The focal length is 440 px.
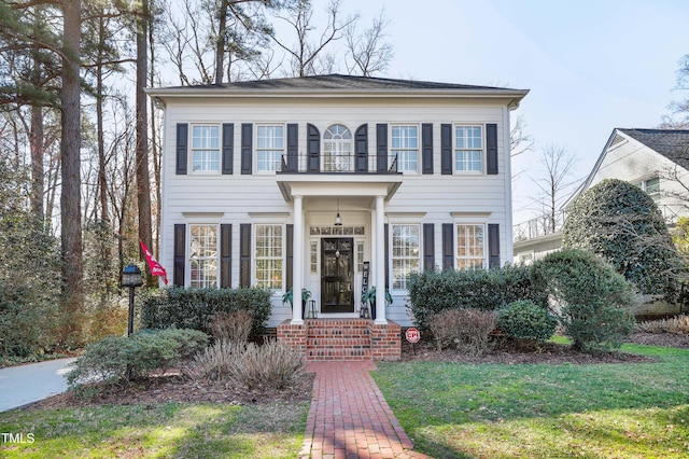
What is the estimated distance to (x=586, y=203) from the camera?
46.6 feet

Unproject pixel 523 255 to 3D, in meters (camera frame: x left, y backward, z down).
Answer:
(-8.48, -20.88, 1.25)

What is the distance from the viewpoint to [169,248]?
1170cm

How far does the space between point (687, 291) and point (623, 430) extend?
37.8ft

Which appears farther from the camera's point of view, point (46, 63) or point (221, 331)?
point (46, 63)

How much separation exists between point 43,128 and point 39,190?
7.42 metres

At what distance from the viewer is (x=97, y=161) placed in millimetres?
19797

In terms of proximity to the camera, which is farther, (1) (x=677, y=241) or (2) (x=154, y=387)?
(1) (x=677, y=241)

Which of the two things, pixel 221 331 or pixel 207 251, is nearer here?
pixel 221 331

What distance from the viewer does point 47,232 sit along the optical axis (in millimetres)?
11289

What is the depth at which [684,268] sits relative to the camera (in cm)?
1204

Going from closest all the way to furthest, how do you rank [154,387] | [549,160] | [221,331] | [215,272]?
[154,387], [221,331], [215,272], [549,160]

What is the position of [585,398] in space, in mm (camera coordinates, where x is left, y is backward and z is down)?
(-3017, -5531, 2112)

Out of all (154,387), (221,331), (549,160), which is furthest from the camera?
(549,160)

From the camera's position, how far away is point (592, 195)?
14070mm

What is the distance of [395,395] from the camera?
19.2 ft

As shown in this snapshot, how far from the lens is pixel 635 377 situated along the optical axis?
6.68 m

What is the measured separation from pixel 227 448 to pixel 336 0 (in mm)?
23455

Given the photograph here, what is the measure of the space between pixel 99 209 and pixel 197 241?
13104mm

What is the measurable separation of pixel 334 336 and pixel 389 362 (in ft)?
4.96

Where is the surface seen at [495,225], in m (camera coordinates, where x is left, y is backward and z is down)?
(-4.08, -11.90, -0.10)

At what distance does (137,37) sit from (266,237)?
982 cm

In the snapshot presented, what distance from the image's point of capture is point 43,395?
20.1 ft
